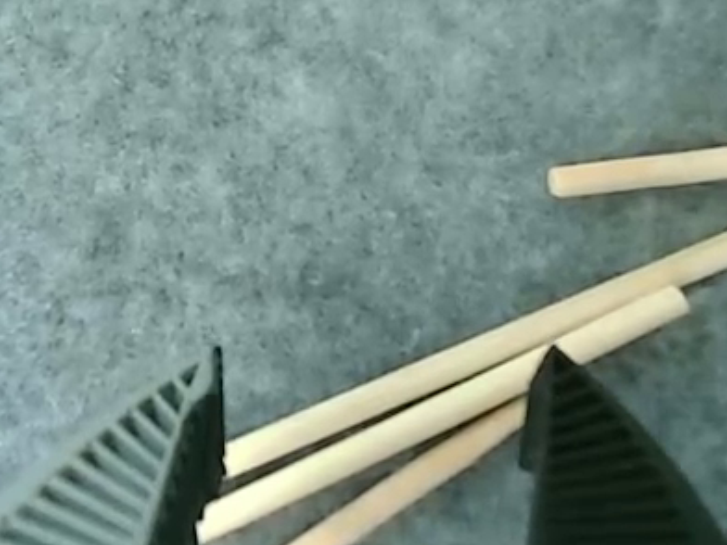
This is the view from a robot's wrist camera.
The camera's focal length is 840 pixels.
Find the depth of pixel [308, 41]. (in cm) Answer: Estimated at 15.6 centimeters.
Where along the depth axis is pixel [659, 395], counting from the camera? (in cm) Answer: 15.0 centimeters from the camera.
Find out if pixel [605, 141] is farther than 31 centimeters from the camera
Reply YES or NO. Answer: NO
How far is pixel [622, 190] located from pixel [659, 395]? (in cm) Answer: It's about 3.6 centimeters.
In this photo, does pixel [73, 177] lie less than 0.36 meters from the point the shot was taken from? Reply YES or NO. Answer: YES
